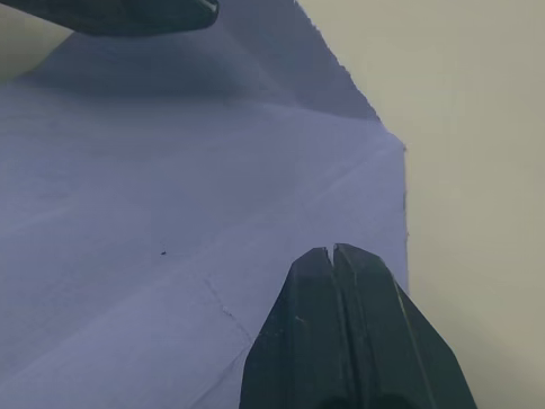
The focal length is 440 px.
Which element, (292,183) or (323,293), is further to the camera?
(292,183)

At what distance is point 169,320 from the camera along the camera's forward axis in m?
0.094

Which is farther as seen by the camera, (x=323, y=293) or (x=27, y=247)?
(x=27, y=247)

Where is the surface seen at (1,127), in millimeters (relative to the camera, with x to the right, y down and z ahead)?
(-73, -21, 122)

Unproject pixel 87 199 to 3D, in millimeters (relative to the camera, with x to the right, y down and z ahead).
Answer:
(-46, -1, 111)

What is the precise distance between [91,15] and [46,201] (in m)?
0.045

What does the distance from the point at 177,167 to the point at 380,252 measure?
58 mm

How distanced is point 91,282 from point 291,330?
0.055 m

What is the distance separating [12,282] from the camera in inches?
3.84

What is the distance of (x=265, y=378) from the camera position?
0.060 meters

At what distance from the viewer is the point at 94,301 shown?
0.317 feet

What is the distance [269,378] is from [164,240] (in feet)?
0.181

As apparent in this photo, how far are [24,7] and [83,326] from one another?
7.1cm

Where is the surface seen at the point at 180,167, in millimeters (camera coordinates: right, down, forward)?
(-25, -10, 121)

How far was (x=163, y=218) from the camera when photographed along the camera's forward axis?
110mm

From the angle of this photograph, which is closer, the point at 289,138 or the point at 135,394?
the point at 135,394

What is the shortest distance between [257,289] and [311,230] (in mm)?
23

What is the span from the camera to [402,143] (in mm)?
131

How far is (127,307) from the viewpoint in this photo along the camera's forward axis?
0.315 feet

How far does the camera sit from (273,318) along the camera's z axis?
70 mm

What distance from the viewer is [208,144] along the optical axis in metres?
0.128
